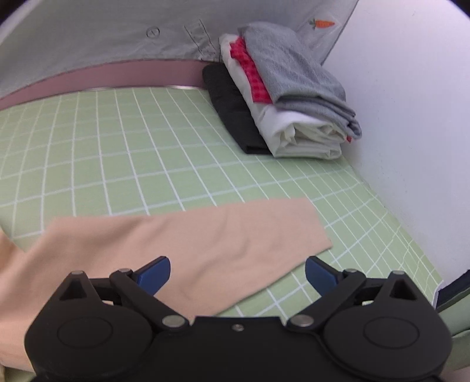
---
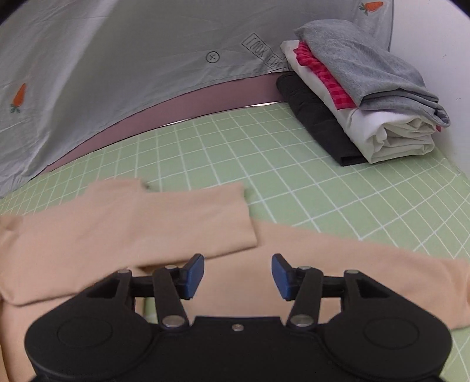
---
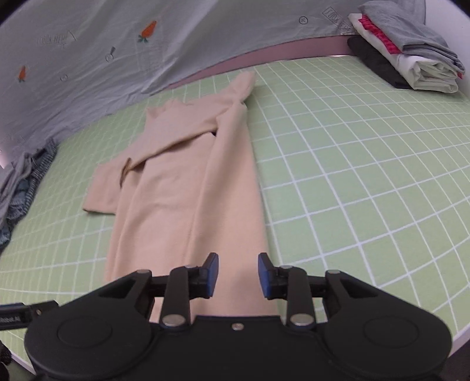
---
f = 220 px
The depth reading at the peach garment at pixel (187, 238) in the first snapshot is 201 millimeters.
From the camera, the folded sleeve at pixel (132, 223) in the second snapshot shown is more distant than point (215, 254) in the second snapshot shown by 32 millimeters.
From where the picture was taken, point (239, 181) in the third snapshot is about 255 millimeters away.
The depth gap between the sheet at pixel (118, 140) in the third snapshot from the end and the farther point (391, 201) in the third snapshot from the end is 162 millimeters.
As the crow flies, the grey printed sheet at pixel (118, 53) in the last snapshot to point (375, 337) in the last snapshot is 713 millimeters.
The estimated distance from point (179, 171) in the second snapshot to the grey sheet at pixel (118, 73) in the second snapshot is 259 millimeters.
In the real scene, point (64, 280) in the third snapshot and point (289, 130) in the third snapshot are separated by 400 millimeters, point to point.
